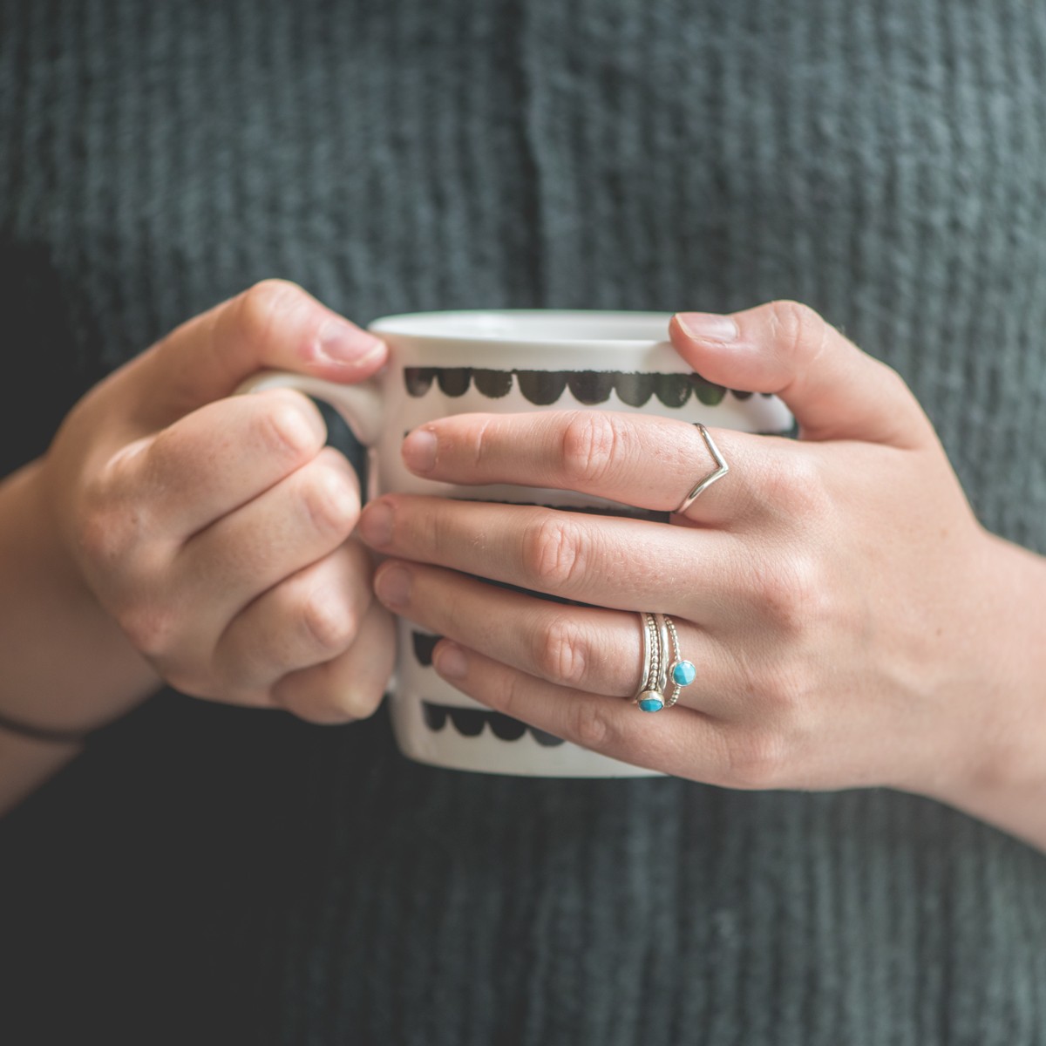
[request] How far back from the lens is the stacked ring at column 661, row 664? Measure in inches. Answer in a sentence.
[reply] Its depth is about 12.4 inches.
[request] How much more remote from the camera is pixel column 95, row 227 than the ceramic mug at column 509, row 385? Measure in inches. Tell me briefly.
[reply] Around 4.0 inches, I think.
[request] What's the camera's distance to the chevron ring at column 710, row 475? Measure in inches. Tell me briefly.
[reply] Depth: 12.2 inches.
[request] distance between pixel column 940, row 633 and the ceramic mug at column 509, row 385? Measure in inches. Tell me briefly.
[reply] Roughly 4.6 inches in a straight line.
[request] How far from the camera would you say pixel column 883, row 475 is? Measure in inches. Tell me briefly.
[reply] Maybe 13.1 inches.
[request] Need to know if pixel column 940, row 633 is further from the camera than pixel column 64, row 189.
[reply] no
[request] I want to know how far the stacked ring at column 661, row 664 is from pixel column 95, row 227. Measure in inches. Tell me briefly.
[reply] About 8.3 inches, straight-line.
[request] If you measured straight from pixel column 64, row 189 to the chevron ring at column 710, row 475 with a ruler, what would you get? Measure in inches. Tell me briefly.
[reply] Somewhere around 8.5 inches.
